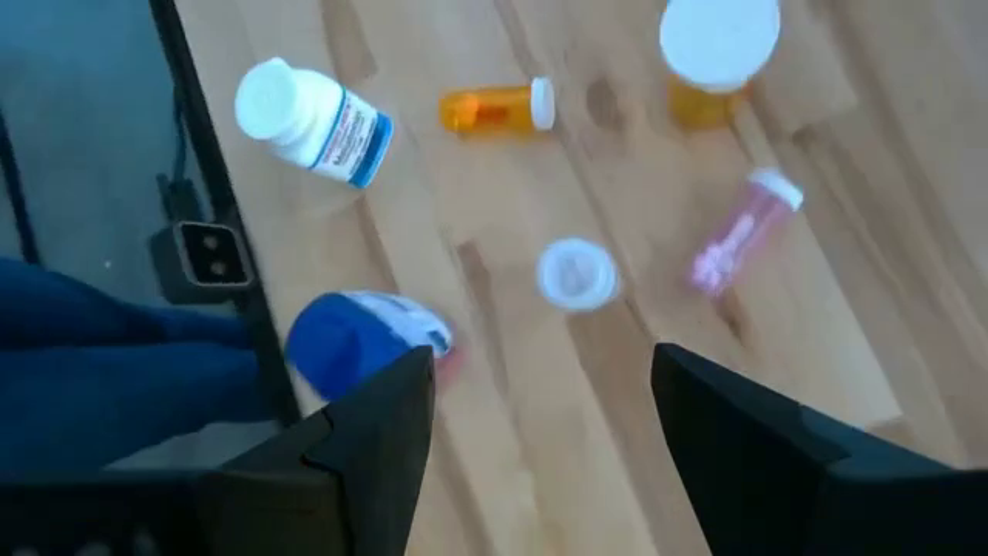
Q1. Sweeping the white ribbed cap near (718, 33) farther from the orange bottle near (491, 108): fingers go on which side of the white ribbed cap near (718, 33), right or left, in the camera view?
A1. left

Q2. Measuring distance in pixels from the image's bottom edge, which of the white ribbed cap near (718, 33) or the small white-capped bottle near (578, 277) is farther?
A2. the white ribbed cap

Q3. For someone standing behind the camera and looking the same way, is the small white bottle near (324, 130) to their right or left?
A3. left

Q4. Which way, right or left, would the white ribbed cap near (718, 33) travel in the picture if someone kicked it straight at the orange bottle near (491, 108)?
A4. left

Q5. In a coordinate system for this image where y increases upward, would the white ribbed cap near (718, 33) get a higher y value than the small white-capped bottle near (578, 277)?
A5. yes

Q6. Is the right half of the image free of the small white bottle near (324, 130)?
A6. yes

